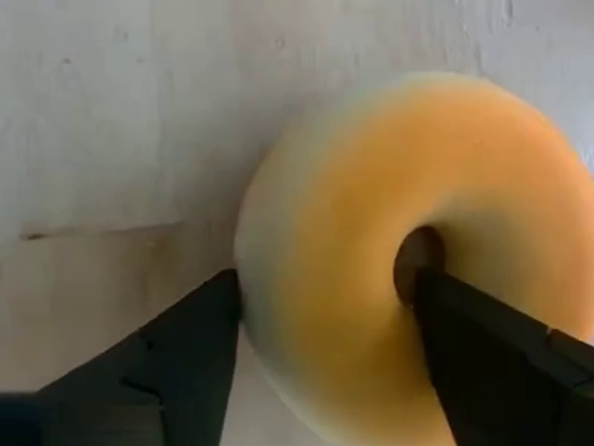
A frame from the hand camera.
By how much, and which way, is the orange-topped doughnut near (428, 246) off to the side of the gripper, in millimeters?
Approximately 21 mm right.
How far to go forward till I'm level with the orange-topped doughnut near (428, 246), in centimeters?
0.6 cm from the fingertips.
